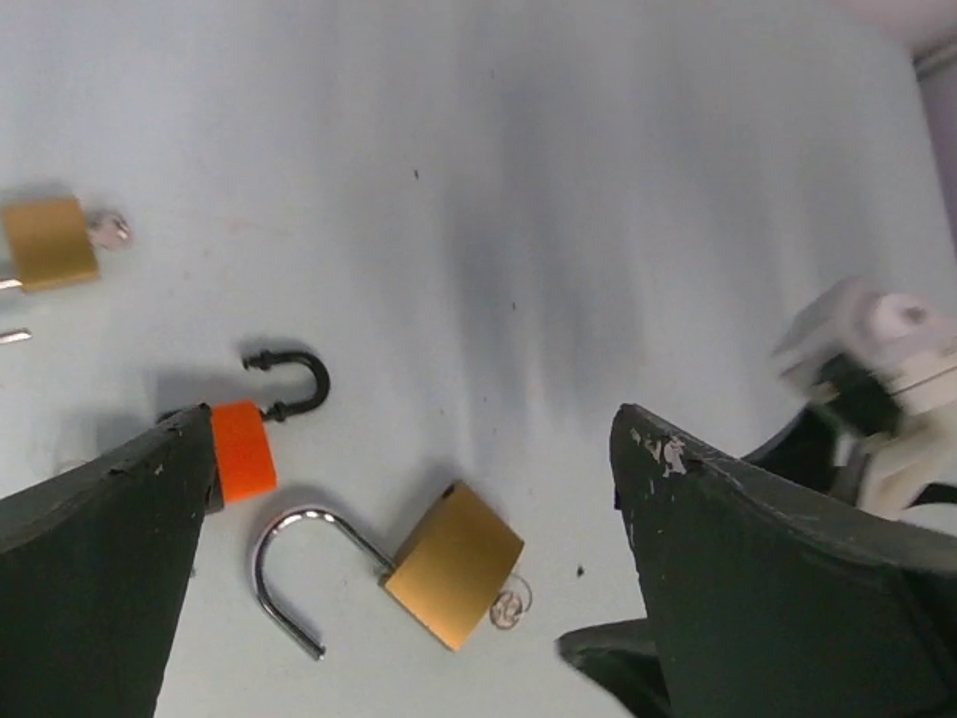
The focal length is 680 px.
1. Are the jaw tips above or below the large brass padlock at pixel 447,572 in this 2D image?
above
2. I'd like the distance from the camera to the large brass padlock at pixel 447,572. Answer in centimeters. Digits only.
32.3
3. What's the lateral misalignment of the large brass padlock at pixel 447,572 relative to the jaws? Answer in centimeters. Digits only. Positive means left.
-1.6
